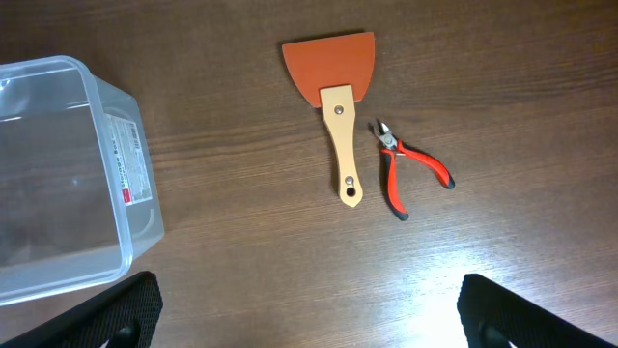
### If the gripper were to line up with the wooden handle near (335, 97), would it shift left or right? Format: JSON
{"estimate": "right"}

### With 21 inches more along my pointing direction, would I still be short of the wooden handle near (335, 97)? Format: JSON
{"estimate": false}

